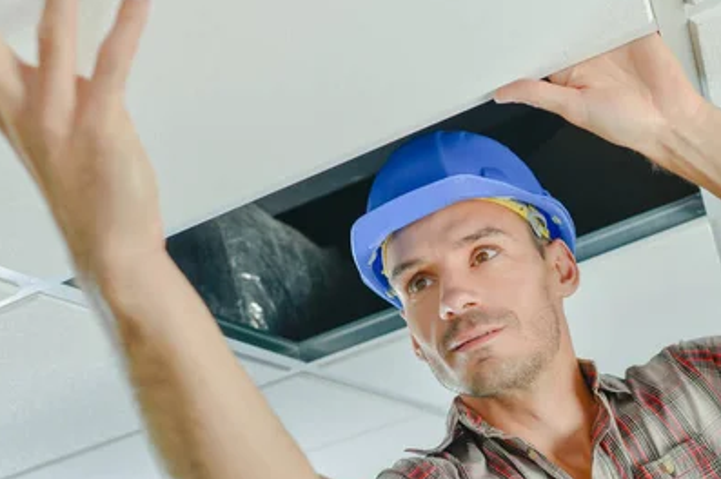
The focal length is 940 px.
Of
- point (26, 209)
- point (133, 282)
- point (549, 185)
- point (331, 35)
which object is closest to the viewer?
point (133, 282)

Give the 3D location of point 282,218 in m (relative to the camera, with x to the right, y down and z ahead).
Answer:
(-0.17, -0.05, 2.09)

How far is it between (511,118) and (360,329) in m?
0.65

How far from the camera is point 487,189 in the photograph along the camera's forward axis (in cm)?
163

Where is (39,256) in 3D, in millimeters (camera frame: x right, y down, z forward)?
(-543, 29, 1587)

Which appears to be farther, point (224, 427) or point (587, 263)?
point (587, 263)

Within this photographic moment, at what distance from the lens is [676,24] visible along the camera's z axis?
1.41 m

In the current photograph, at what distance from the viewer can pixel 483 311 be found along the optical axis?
1586 mm

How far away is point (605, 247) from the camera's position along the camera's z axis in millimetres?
2070

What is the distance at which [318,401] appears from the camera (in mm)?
2713

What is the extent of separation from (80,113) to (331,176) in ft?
3.40

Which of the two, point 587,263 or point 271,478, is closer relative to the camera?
point 271,478

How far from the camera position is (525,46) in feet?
4.33

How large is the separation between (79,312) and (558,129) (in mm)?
1047

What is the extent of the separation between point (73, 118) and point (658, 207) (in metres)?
1.45

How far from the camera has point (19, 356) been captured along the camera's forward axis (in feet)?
6.40

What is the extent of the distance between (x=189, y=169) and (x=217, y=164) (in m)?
0.04

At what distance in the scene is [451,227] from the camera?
5.41 feet

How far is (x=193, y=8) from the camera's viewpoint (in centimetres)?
113

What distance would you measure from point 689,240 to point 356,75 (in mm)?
1124

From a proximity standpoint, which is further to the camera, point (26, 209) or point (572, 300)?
point (572, 300)

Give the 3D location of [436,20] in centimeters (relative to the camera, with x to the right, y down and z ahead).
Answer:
(10, -29, 124)

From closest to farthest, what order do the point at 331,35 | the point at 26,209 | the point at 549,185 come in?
the point at 331,35 < the point at 26,209 < the point at 549,185
